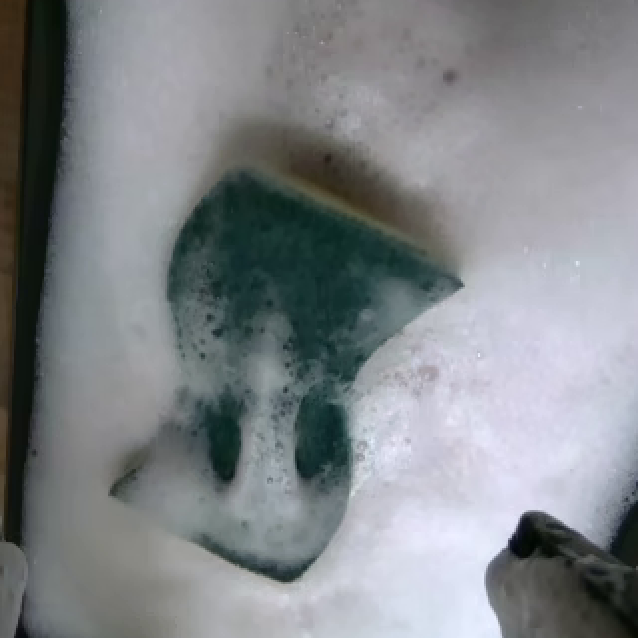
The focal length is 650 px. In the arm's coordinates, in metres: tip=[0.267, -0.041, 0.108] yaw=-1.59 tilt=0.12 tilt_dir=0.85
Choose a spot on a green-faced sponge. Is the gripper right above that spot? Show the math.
Green-faced sponge: at (282, 389)
Going straight down, the gripper lands at: (284, 319)
Gap right in the image ≈ 0.000 m
Gap up in the image ≈ -0.022 m
Image right, in the arm's axes = (cos(yaw), sin(yaw)) = (cos(-1.59), sin(-1.59)) = (-0.019, -1.000)
Image up, in the arm's axes = (-sin(yaw), cos(yaw)) = (1.000, -0.019)
Move = gap right * image right + gap up * image up = 0.000 * (-0.019, -1.000) + (-0.022) * (1.000, -0.019) = (-0.022, 0.000) m
Goal = tip + move = (0.267, -0.041) + (-0.022, 0.000) = (0.245, -0.041) m
Length of the move = sqrt((-0.022)^2 + 0.000^2) = 0.022 m
Lined up (within 0.02 m)? 0.022 >= 0.02, so no
